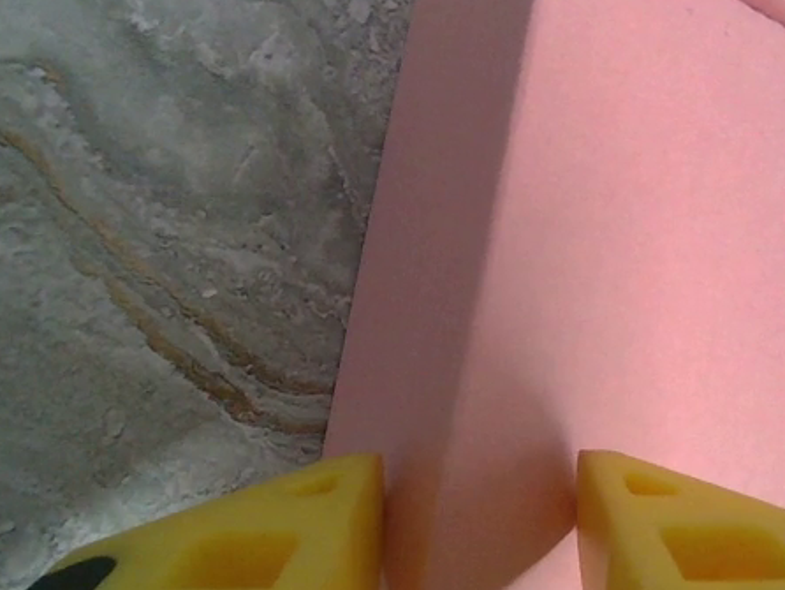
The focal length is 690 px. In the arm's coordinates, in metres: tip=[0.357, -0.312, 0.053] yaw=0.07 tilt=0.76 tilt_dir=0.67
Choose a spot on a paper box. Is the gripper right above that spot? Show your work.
Paper box: at (660, 196)
Going straight down, the gripper lands at: (477, 491)
Gap right in the image ~ 0.027 m
Gap up in the image ~ 0.040 m
Image right, in the arm's axes = (cos(yaw), sin(yaw)) = (cos(0.07), sin(0.07)) = (0.998, 0.070)
Image up, in the arm's axes = (-sin(yaw), cos(yaw)) = (-0.070, 0.998)
Move = gap right * image right + gap up * image up = 0.027 * (0.998, 0.070) + 0.040 * (-0.070, 0.998) = (0.024, 0.042) m
Goal = tip + move = (0.357, -0.312) + (0.024, 0.042) = (0.381, -0.270) m
Length of the move = sqrt(0.024**2 + 0.042**2) = 0.048 m
Lined up (within 0.02 m)? 0.048 >= 0.02, so no
